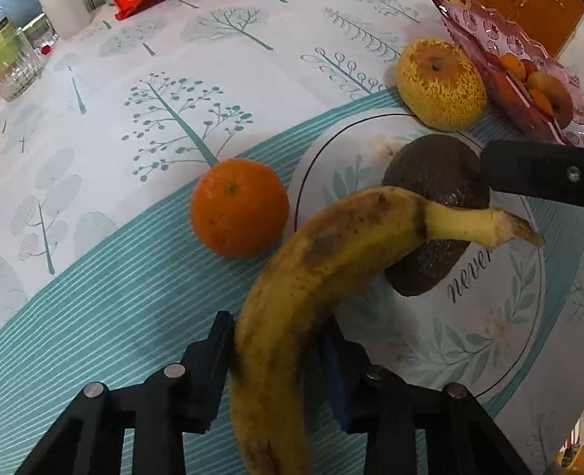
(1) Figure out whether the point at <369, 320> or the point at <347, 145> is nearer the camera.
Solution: The point at <369, 320>.
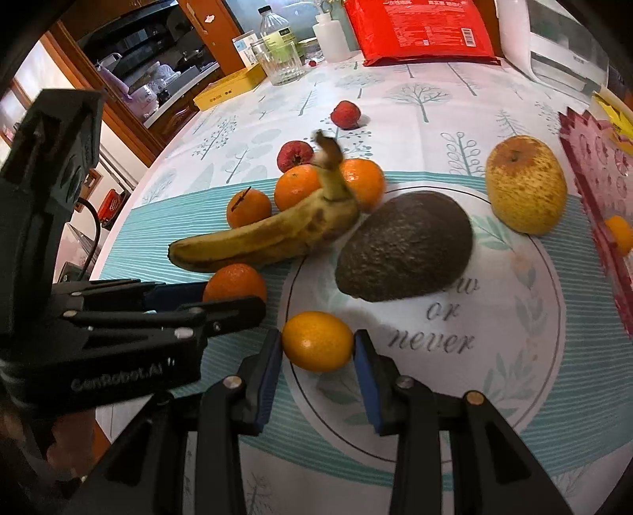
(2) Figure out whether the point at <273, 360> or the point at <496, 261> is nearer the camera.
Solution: The point at <273, 360>.
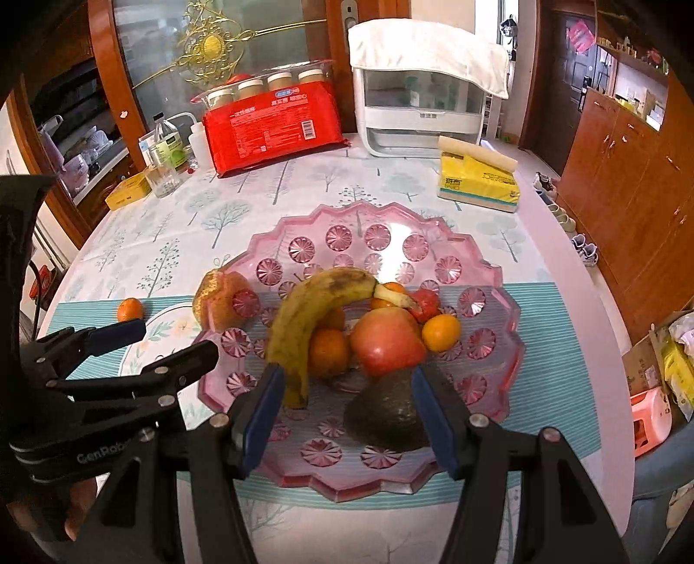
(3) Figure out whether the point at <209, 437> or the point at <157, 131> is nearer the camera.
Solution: The point at <209, 437>.
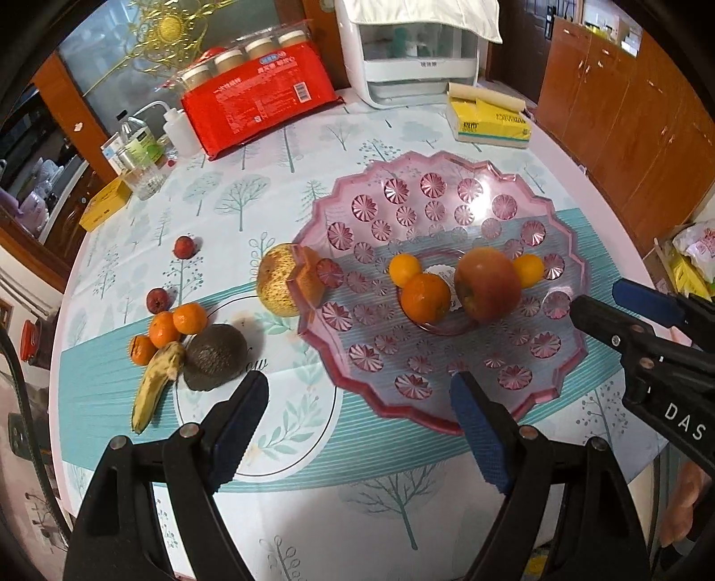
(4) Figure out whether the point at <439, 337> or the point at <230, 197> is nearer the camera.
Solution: The point at <439, 337>.
